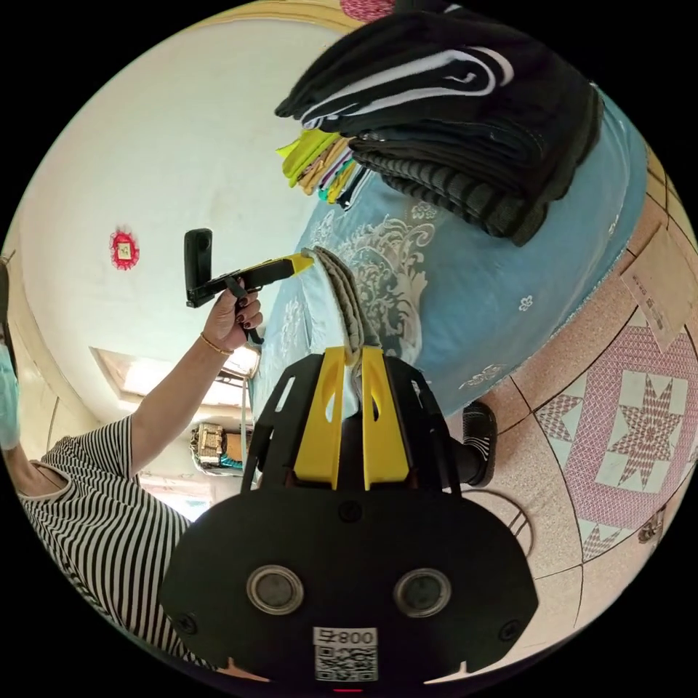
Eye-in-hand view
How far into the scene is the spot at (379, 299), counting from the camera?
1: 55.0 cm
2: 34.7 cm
2: 34.7 cm
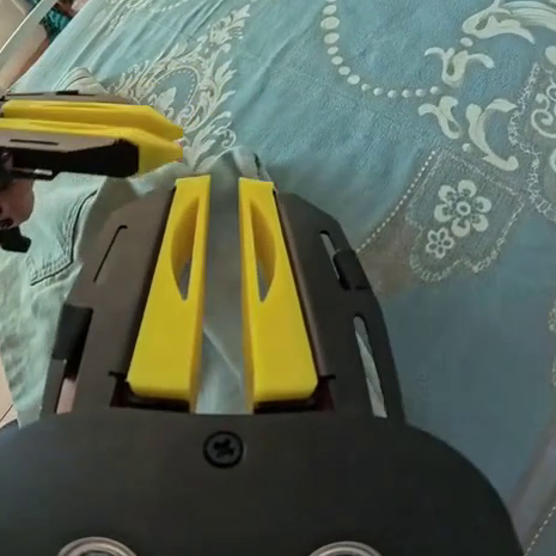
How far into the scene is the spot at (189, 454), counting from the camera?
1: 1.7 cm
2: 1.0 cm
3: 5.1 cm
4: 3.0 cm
3: 5.1 cm
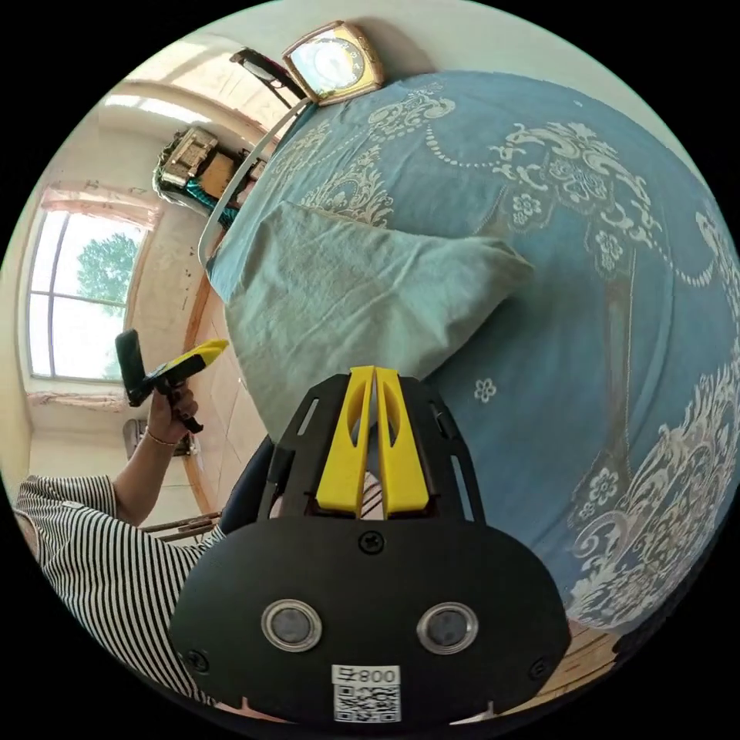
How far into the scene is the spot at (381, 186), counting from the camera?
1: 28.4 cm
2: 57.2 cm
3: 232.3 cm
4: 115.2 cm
1: 28.4 cm
